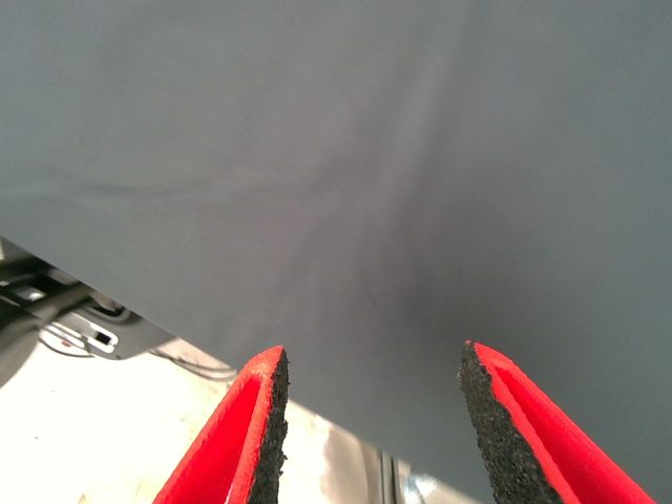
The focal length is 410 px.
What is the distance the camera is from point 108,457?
1.48m

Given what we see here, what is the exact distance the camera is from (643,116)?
0.22 metres

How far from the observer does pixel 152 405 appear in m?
1.40

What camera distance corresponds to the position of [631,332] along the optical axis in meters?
0.26

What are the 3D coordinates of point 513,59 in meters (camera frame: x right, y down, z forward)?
(0.092, -0.105, 0.209)

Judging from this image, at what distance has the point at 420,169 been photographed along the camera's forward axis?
0.23m

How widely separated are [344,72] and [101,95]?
13.6 centimetres

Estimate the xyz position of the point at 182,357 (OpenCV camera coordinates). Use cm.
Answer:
(-50.9, 32.0, 131.9)

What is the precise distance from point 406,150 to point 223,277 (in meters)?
0.14

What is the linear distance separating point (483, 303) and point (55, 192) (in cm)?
27.6

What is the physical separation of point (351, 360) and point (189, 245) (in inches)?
5.19

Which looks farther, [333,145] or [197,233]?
[197,233]

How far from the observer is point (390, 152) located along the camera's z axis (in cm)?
22.9

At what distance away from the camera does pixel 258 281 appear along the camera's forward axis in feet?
0.86

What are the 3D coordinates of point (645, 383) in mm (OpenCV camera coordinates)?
(214, 86, 278)

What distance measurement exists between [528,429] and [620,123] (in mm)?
219

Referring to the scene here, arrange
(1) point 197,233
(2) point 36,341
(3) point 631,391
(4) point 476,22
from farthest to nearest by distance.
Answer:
(2) point 36,341 → (3) point 631,391 → (1) point 197,233 → (4) point 476,22

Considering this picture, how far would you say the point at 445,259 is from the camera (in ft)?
0.82

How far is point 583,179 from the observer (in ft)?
0.75

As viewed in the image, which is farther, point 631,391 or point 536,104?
point 631,391

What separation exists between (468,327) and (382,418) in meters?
0.09

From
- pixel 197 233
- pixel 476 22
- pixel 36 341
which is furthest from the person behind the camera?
pixel 36 341
